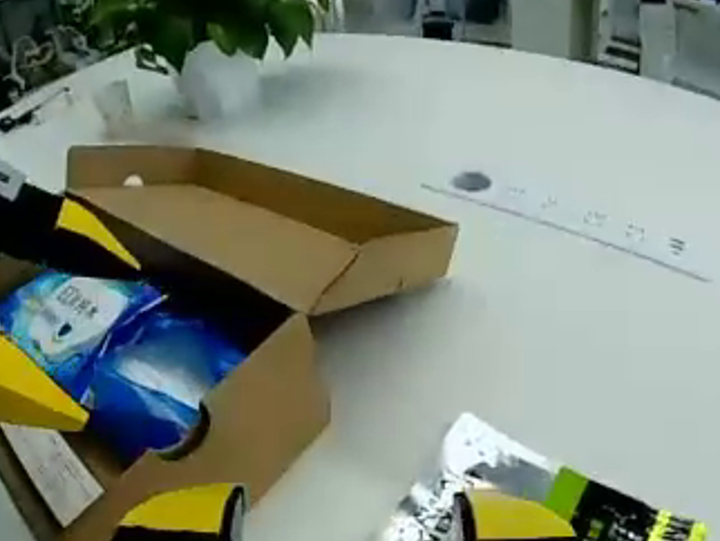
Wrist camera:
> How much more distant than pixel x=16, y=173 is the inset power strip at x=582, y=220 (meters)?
0.225
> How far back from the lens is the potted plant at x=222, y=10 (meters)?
0.560
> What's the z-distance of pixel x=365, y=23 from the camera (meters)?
4.500
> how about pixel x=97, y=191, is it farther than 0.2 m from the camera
yes
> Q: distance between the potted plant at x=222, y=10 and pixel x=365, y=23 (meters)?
4.538
